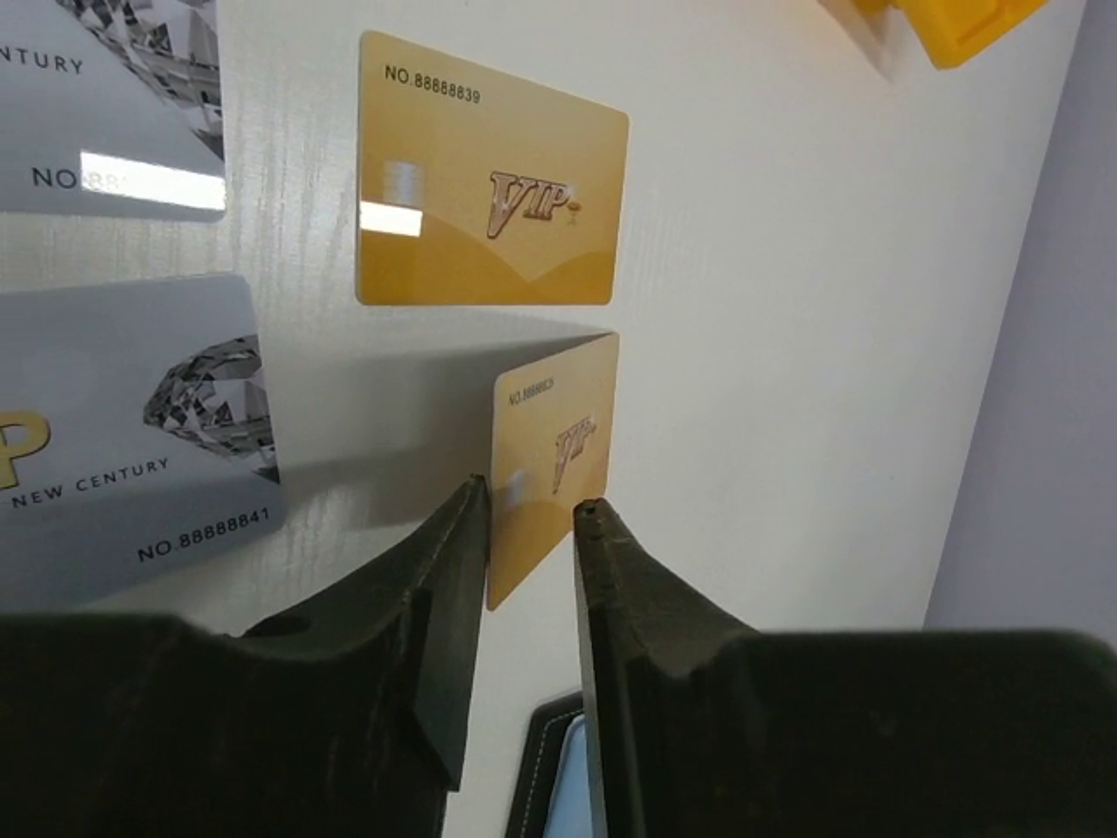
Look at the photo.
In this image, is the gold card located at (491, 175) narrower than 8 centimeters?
yes
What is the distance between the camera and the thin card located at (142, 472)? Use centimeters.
Maybe 12.1 centimeters.
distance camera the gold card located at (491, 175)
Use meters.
About 0.162 meters.
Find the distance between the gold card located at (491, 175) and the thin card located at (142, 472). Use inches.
Best guess: 3.9 inches.
